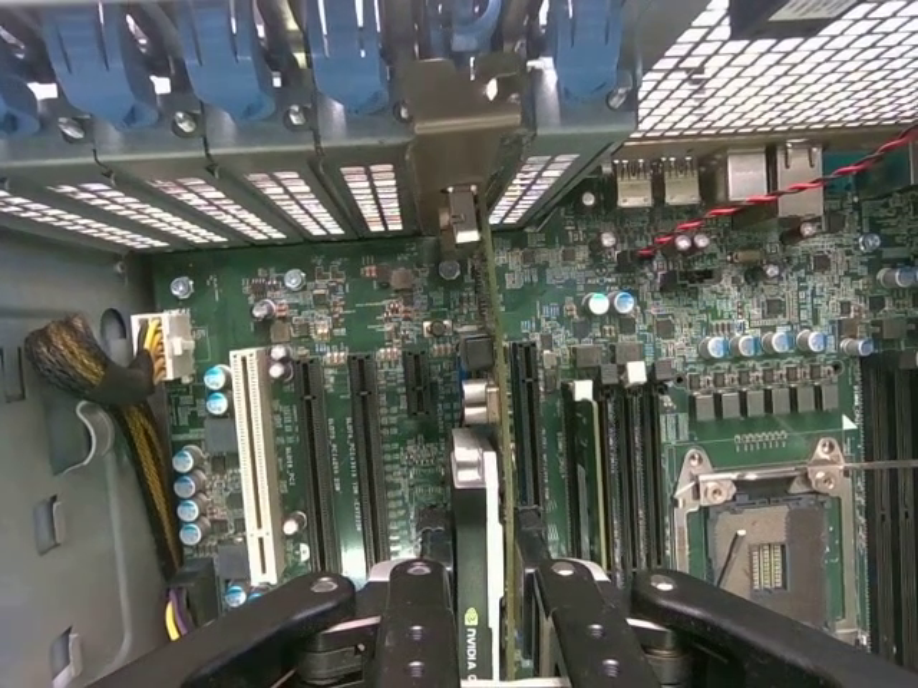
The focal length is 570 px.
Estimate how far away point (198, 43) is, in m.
0.09
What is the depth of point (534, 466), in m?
0.22
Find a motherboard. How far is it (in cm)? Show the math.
Location: (686, 386)
Edges: (169, 403), (889, 407)
Size in the image = sqrt((889 - 169)^2 + (407 - 403)^2) = 720 px
Physical size: about 28.4 cm
Depth = focal length * physical size / size in the image = 570 * 28.4 / 720 = 22.5 cm
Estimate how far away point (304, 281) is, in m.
0.21
